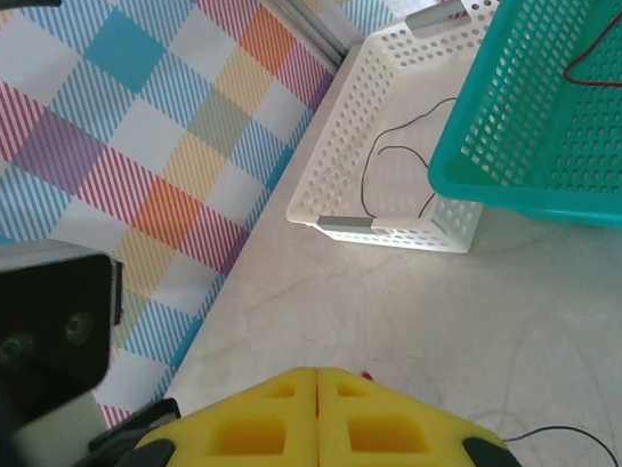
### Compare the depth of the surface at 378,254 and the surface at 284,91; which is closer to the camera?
I'd say the surface at 378,254.

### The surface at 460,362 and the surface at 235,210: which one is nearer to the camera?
The surface at 460,362 sits closer.

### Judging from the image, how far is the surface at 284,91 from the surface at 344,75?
I get 4.5 inches.

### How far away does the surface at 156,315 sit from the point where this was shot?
Somewhere near 28.5 inches.

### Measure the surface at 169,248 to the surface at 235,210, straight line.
That's roughly 5.2 inches.

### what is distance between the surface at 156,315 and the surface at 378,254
That's roughly 15.8 inches.

